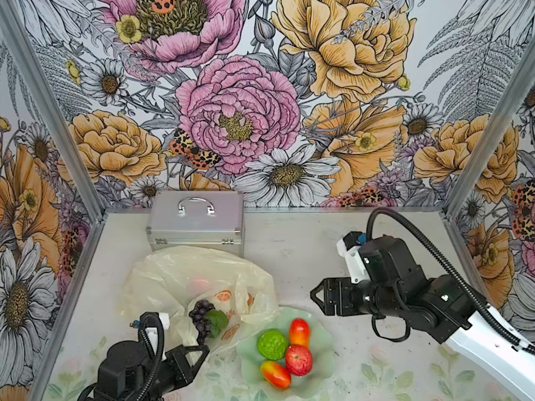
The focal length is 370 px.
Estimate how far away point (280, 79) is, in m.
0.95
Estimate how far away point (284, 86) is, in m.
0.97
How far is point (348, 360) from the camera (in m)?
0.92
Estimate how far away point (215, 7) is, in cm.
83.5
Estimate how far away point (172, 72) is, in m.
0.94
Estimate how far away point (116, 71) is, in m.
0.94
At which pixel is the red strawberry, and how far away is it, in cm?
(299, 361), 84.3 cm
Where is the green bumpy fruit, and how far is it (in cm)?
(271, 344), 87.3 cm
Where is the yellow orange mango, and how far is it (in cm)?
(276, 374), 83.9 cm
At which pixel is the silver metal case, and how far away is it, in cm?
(177, 218), 101.6 cm
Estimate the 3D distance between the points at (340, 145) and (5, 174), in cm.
86.2
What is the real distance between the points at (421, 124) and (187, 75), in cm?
66.0
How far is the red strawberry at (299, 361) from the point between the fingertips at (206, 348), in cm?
22.9
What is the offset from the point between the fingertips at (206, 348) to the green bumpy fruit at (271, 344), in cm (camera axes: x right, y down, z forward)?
13.4, 2.7, 13.3
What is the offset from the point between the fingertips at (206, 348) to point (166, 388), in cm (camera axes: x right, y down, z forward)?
-5.4, 3.9, -10.5
